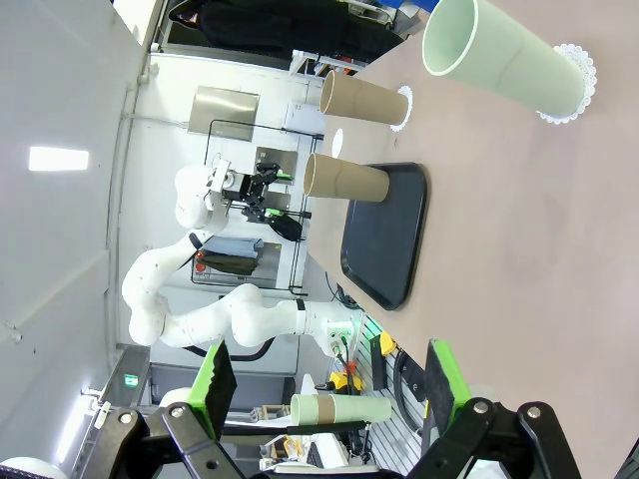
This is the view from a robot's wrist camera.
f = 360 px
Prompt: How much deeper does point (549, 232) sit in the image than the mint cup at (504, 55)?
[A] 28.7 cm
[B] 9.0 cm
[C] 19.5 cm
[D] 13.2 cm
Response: [B]

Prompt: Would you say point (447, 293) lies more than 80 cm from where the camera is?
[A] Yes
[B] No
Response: [B]

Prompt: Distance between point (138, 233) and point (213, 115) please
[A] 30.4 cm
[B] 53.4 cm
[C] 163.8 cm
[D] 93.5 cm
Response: [C]

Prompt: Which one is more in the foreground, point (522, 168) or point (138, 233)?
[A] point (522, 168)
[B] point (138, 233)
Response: [A]

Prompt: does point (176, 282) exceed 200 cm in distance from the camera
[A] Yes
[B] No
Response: [A]

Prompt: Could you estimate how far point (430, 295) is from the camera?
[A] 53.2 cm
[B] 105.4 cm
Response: [A]

